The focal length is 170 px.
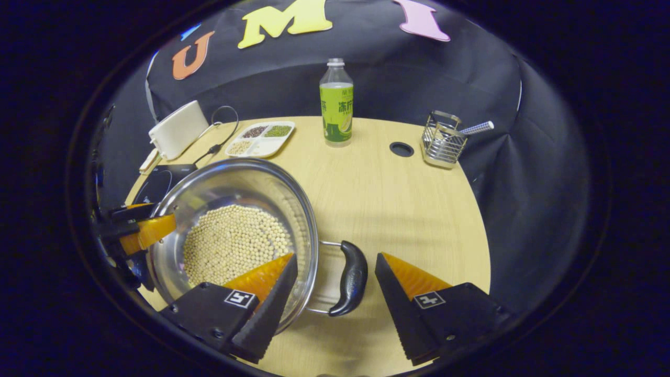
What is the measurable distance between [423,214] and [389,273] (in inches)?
6.46

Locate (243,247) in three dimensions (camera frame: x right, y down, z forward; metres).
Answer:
(-0.133, 0.089, 0.201)

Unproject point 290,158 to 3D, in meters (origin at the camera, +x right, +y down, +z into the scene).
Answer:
(-0.098, -0.080, 0.336)

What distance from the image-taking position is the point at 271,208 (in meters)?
0.23

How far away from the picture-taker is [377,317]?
14.2cm

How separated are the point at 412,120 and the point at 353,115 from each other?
222mm

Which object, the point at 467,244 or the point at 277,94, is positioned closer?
the point at 467,244

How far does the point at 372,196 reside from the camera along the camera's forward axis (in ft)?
0.86

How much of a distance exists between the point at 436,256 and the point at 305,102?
63.7 centimetres

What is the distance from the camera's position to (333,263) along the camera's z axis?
0.19 meters

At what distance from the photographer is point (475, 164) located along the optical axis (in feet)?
1.93

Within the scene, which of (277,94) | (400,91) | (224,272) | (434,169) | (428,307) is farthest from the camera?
(277,94)

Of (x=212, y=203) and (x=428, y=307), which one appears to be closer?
(x=428, y=307)

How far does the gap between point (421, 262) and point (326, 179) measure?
0.21 m

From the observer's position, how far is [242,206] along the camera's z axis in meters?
0.24

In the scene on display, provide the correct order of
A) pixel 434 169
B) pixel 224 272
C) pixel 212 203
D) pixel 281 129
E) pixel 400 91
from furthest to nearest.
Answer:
pixel 400 91
pixel 281 129
pixel 434 169
pixel 212 203
pixel 224 272

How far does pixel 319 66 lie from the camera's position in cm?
40.5

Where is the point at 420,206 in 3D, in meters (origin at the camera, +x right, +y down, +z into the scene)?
(0.135, 0.024, 0.246)

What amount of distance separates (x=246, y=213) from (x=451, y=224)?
32.9 centimetres

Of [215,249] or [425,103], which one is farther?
[425,103]

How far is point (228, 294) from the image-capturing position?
0.06m

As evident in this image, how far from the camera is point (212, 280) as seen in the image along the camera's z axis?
158mm

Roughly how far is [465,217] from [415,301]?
0.24m
